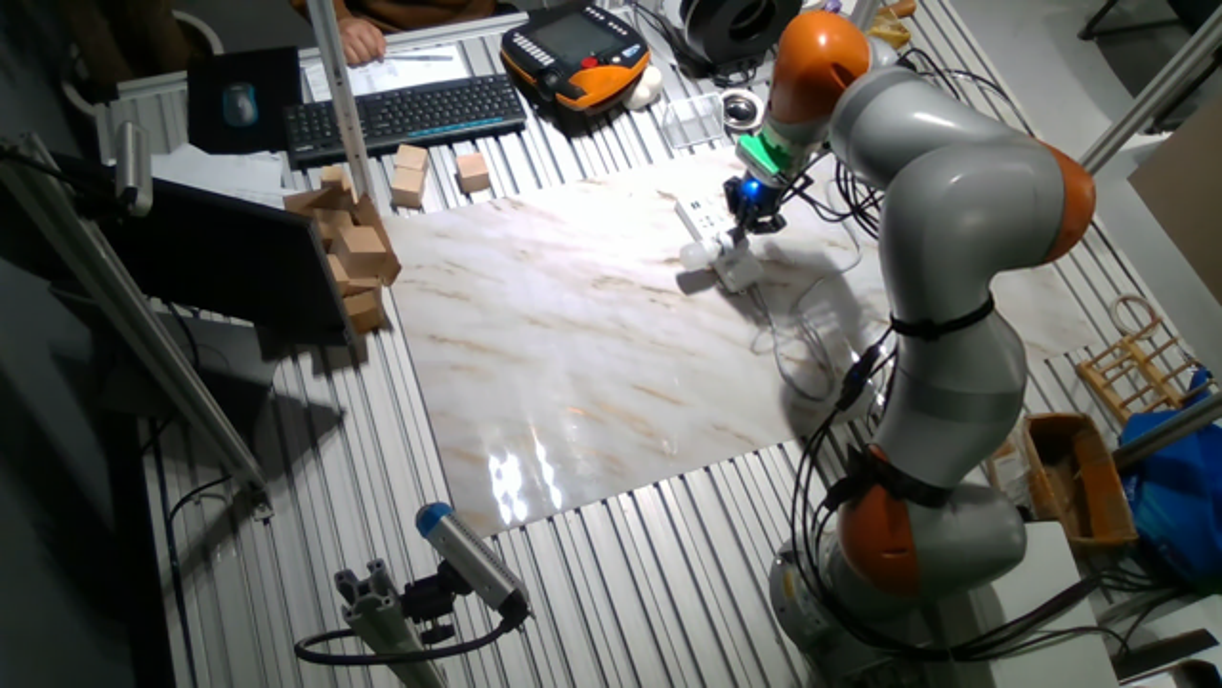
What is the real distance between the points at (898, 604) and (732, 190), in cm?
73.4
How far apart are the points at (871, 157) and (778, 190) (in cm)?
36.6
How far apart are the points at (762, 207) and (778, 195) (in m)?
0.046
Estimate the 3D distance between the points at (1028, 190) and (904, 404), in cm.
25.6
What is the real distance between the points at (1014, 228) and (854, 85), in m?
0.298
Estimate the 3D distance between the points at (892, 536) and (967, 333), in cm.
23.9
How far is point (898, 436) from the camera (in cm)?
95.2
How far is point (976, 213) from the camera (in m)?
0.827
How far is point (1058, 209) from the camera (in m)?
0.840
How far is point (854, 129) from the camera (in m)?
1.010
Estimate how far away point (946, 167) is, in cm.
84.3
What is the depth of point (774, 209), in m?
1.400
